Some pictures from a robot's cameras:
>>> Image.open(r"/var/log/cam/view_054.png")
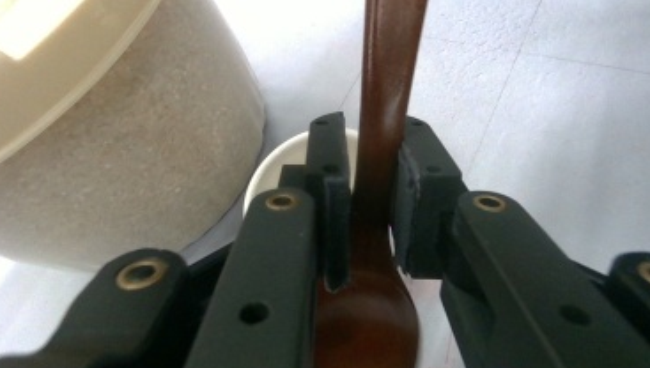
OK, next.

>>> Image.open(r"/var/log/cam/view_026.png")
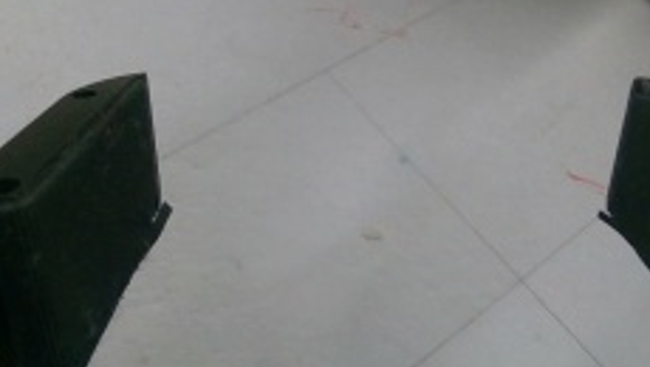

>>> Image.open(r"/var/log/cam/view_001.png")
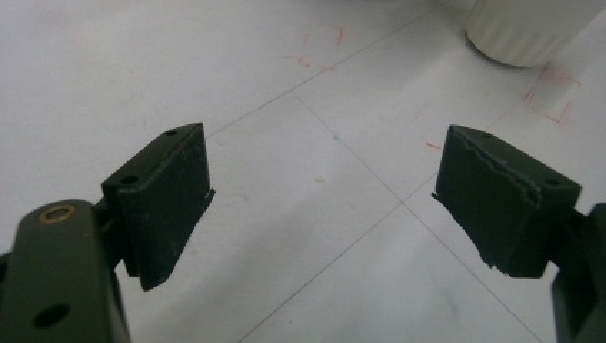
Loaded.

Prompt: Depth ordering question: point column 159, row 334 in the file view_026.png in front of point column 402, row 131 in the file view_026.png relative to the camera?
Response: yes

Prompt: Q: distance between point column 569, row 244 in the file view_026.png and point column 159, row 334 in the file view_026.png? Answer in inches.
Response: 4.6

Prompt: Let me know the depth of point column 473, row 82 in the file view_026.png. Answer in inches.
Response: 8.1

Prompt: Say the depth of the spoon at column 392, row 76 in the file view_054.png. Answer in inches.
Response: 3.3

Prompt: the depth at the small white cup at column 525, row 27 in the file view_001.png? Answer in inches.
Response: 7.0

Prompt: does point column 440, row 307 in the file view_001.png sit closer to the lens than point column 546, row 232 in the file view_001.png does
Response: no

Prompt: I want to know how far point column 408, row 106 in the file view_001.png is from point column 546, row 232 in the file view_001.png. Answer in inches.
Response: 5.0

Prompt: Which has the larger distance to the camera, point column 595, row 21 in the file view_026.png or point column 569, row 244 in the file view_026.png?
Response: point column 595, row 21 in the file view_026.png

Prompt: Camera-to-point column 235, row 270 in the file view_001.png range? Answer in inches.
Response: 5.4

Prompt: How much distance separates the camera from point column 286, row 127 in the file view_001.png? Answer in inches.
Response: 6.9

